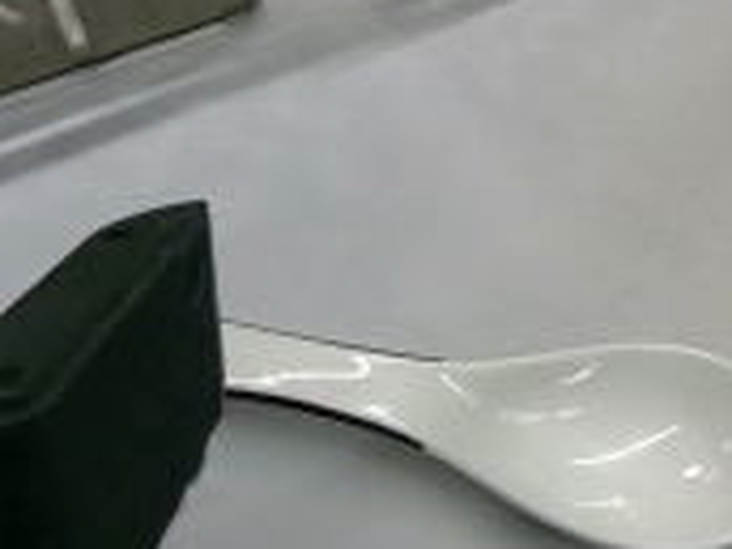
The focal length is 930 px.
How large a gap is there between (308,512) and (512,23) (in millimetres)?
150

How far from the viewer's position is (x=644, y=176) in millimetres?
228

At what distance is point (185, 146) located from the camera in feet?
0.727

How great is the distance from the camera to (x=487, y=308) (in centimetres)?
20.3

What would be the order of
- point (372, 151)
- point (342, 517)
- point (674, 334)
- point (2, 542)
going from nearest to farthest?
point (2, 542) → point (342, 517) → point (674, 334) → point (372, 151)

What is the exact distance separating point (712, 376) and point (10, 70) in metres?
0.168

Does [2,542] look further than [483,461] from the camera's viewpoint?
No

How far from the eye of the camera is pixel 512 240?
214 mm

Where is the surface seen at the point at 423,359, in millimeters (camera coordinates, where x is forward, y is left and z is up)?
(185, -12, -17)

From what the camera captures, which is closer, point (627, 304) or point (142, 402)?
point (142, 402)

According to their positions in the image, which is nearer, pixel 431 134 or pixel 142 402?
pixel 142 402

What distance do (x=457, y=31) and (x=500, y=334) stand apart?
9.6cm

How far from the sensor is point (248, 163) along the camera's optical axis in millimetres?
220

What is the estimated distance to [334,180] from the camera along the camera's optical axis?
8.64 inches

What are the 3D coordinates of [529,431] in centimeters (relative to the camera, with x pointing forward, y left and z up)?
(18.6, -3.3, -3.1)

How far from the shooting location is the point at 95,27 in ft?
0.725

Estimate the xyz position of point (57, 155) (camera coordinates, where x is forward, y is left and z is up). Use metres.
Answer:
(0.217, 0.068, 0.027)

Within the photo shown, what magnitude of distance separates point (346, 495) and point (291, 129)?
0.301 feet

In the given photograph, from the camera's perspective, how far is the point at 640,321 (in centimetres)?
20.4

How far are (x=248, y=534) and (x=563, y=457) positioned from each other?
6.2cm

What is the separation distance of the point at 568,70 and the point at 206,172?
102 millimetres

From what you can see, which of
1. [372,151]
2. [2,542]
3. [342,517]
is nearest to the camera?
[2,542]

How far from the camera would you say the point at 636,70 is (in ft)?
0.822
